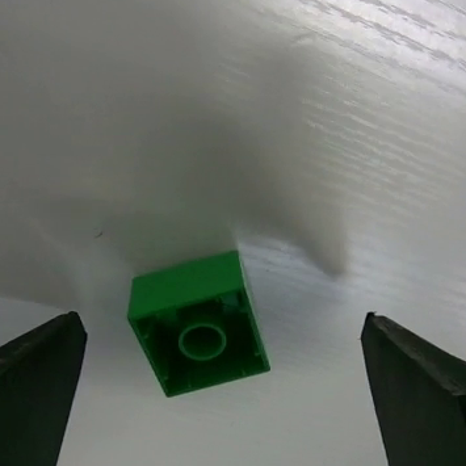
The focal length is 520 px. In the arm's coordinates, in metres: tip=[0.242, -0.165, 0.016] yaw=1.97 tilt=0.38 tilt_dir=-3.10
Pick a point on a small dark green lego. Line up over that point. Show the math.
Small dark green lego: pixel (190, 313)
Going straight down, the gripper lands at: (220, 325)
Gap right in the picture ≈ -0.008 m
Gap up in the picture ≈ 0.009 m
Picture right, in the arm's axes = (cos(yaw), sin(yaw)) = (cos(1.97), sin(1.97)) = (-0.389, 0.921)
Picture up, in the arm's axes = (-sin(yaw), cos(yaw)) = (-0.921, -0.389)
Move = gap right × picture right + gap up × picture up = -0.008 × (-0.389, 0.921) + 0.009 × (-0.921, -0.389) = (-0.005, -0.011) m
New position = tip + move = (0.242, -0.165) + (-0.005, -0.011) = (0.237, -0.176) m
Distance to move = √((-0.005)² + (-0.011)²) = 0.012 m
Already lined up (within 0.02 m)? 0.012 < 0.02, so yes
